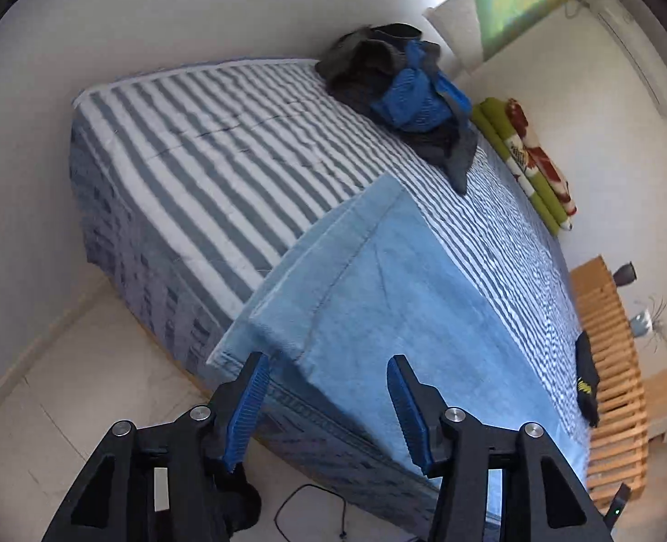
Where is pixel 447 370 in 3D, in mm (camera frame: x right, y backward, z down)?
(105, -230, 89)

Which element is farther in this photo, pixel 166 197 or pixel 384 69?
pixel 384 69

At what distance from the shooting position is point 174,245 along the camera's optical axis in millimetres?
164

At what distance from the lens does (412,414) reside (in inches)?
3.09

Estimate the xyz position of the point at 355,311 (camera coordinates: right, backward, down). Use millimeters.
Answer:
(16, -201, 29)

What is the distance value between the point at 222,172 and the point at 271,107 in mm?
131

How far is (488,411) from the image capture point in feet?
0.782

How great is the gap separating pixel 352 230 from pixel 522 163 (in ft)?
5.173

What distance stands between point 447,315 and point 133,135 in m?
0.333

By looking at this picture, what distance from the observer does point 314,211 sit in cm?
23.7

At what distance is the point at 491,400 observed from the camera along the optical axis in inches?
9.79

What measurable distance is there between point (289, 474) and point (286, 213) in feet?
2.143

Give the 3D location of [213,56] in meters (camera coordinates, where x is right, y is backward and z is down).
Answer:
(-0.156, -0.267, -0.289)

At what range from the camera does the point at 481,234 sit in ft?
1.431

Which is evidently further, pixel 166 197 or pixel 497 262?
pixel 497 262

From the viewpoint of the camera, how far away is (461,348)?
25.5 centimetres

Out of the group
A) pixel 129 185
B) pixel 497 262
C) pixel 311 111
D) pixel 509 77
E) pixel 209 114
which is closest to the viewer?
pixel 129 185

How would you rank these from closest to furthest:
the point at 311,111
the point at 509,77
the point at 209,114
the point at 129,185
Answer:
1. the point at 129,185
2. the point at 209,114
3. the point at 311,111
4. the point at 509,77

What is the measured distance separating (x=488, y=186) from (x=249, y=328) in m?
0.709

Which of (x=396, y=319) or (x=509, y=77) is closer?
(x=396, y=319)

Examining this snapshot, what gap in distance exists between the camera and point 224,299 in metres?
0.171

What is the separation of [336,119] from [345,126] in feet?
0.052

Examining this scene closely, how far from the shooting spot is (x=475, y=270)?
1.175 feet
